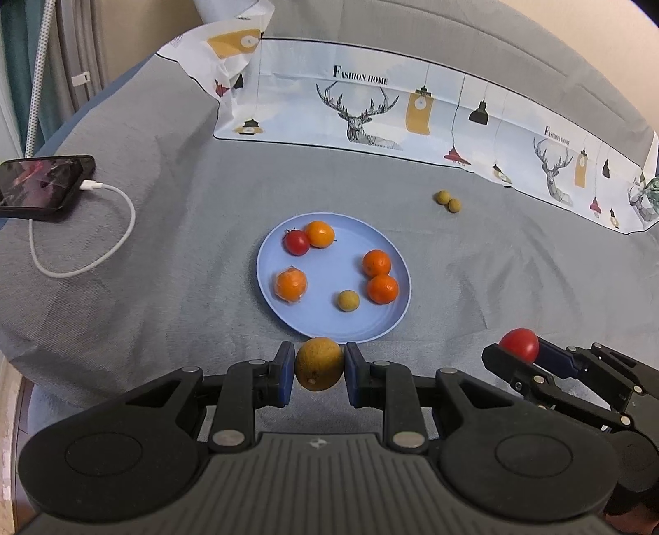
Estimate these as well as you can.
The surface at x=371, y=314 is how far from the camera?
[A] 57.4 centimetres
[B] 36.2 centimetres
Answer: [B]
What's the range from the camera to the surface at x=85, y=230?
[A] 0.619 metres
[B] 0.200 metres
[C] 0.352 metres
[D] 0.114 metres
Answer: [B]
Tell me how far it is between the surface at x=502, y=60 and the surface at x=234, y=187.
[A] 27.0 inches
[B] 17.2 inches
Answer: [A]
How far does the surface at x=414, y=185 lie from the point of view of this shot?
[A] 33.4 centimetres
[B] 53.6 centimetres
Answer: [B]
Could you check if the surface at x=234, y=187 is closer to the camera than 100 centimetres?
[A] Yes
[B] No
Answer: [A]
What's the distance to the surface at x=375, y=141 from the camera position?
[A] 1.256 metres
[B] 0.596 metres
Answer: [B]
